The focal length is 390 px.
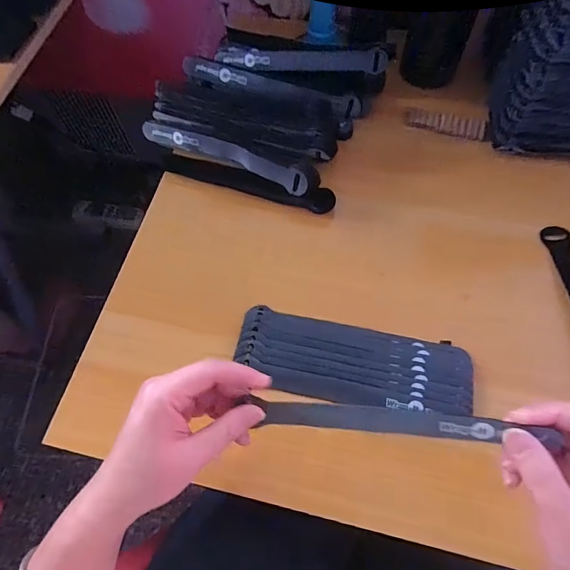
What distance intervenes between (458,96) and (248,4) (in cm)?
37.2

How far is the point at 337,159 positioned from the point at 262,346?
0.882 feet

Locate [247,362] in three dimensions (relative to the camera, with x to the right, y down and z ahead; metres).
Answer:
(-0.032, 0.067, 0.342)

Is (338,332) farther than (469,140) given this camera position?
No

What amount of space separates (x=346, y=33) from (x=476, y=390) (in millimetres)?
492

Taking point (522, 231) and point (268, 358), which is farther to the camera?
point (522, 231)

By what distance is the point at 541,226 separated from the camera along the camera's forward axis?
0.410 m

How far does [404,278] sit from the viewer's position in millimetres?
472

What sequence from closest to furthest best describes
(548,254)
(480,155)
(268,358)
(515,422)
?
(515,422) → (268,358) → (548,254) → (480,155)

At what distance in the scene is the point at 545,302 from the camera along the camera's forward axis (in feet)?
1.227

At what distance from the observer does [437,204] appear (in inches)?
18.36

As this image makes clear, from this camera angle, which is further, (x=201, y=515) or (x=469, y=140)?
(x=469, y=140)

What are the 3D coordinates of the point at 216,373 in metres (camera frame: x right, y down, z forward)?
(-0.045, 0.058, 0.259)

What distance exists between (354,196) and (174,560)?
1.421ft

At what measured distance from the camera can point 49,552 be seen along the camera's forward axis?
23.4 cm

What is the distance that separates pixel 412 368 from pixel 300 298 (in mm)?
191

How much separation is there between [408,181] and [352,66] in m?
0.156

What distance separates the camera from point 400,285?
1.555 ft

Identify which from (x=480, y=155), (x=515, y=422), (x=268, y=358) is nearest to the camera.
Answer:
(x=515, y=422)

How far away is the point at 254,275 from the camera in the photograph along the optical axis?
1.598 feet

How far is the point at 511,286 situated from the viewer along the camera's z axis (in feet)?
1.320

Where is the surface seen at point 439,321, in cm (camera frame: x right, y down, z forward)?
(17.6, 4.1, 44.7)

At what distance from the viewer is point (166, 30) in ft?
2.257
